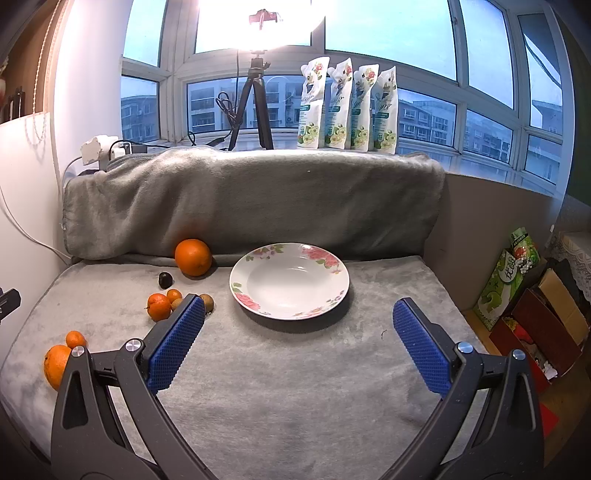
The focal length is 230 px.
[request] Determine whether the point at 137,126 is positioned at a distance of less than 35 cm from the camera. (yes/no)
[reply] no
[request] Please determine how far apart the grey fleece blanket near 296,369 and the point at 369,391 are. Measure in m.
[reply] 0.087 m
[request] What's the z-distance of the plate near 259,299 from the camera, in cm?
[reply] 31.7 cm
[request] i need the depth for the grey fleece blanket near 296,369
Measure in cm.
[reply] 22.6 cm
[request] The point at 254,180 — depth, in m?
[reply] 0.346 m
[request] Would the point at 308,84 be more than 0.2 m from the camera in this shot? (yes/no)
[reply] yes
